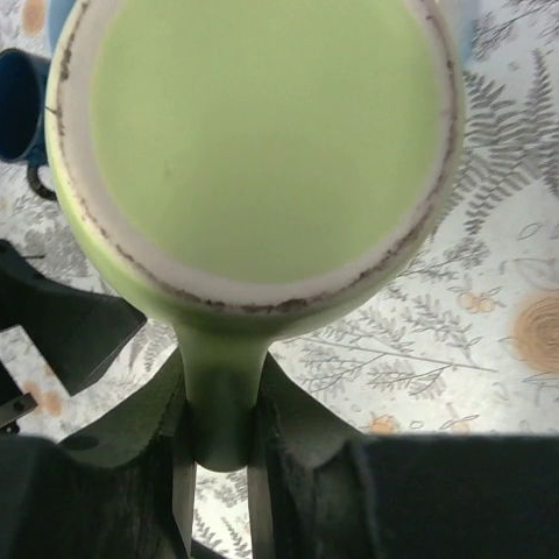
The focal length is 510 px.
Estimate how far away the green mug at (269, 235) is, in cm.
7.1
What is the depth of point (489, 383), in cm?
28.8
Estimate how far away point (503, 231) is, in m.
0.28
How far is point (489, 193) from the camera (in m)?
0.28
